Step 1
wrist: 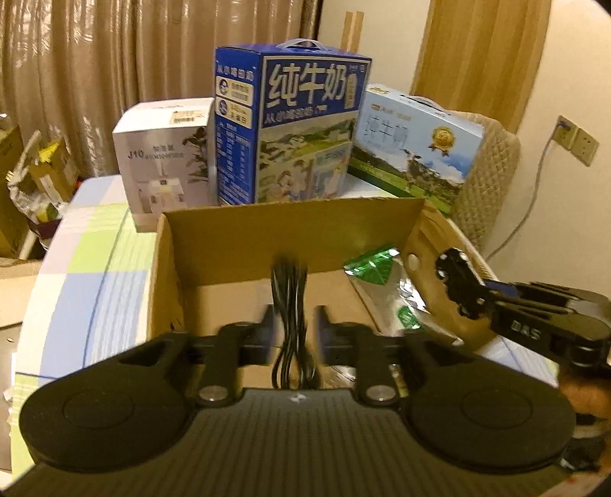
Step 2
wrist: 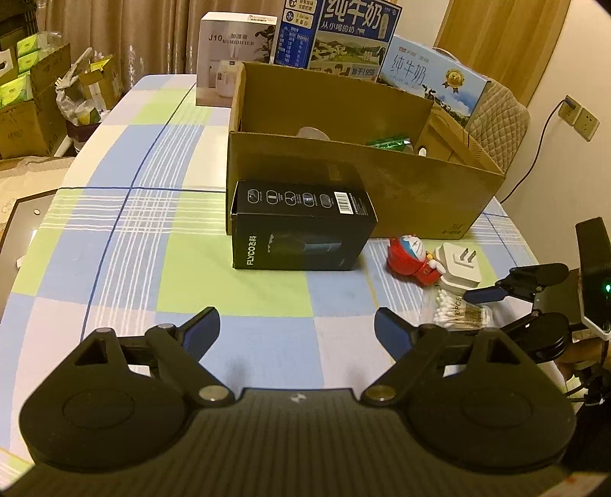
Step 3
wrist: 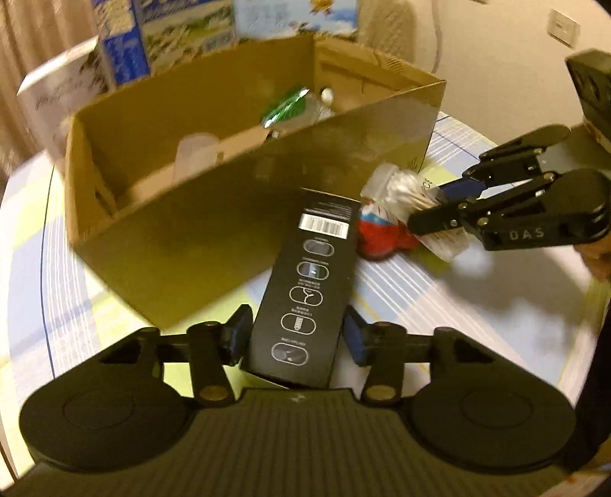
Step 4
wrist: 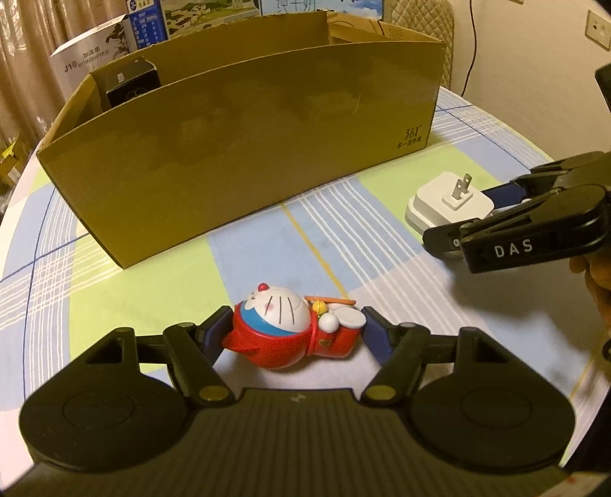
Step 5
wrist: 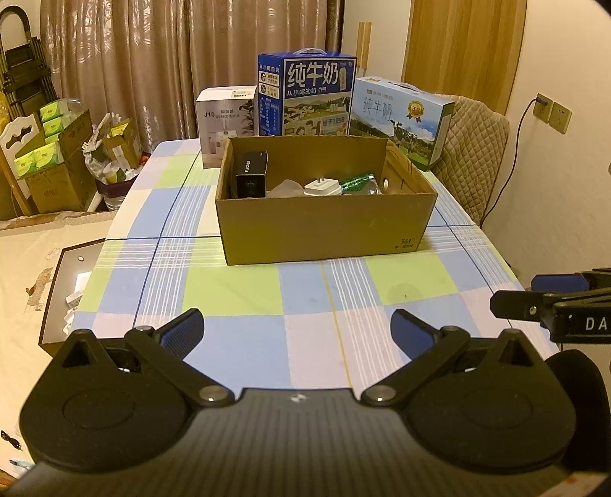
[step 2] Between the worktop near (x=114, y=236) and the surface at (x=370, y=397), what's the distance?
about 12.2 inches

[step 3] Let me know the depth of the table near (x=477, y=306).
about 8.5 inches

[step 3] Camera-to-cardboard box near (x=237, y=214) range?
about 6.9 inches

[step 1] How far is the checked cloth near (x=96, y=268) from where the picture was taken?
about 13.9 inches

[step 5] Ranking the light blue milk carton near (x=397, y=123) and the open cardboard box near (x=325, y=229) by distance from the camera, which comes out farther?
the light blue milk carton

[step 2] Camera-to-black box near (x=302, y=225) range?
about 9.6 inches

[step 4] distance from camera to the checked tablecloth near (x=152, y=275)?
about 8.1 inches

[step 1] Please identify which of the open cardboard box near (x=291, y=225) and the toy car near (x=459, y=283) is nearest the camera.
the toy car

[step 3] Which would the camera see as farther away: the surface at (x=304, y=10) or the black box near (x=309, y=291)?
the surface at (x=304, y=10)

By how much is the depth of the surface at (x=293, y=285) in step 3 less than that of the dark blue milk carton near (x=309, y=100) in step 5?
17.0 inches

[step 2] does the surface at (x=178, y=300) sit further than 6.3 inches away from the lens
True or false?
true

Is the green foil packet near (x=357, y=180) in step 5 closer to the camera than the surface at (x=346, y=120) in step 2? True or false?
false

